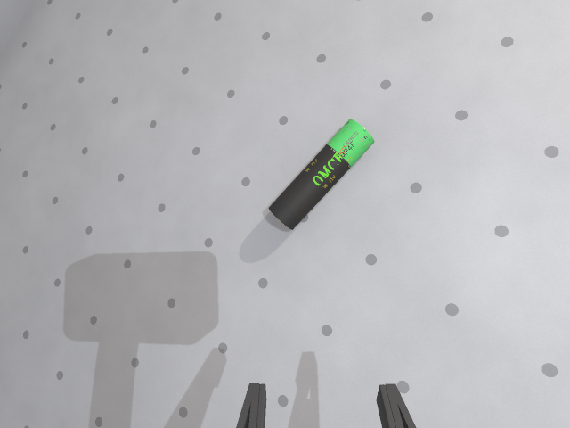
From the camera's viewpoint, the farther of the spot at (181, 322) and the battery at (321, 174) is the spot at (181, 322).
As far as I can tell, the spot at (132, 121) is 25.8 centimeters from the camera.
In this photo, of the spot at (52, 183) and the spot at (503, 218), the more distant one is the spot at (52, 183).
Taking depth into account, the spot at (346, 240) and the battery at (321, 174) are 3.8 centimeters apart.
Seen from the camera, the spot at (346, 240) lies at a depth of 19.3 centimeters.
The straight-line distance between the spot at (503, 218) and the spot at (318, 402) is 12.9 centimeters.
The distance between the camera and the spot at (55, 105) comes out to 28.9 centimeters.
